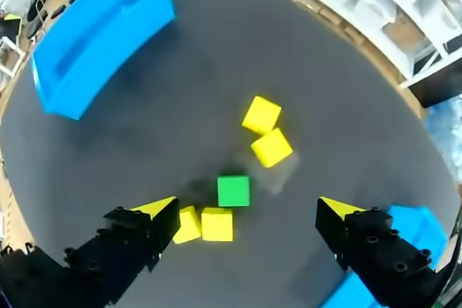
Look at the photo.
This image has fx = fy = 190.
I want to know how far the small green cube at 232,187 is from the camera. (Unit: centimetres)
About 17.5 centimetres from the camera.
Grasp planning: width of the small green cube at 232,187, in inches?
Approximately 1.2 inches.
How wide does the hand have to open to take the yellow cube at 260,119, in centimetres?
Maybe 3.0 centimetres.
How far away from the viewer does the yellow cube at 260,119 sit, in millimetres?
It's about 191 millimetres away.
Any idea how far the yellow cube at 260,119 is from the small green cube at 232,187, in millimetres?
roughly 72 millimetres
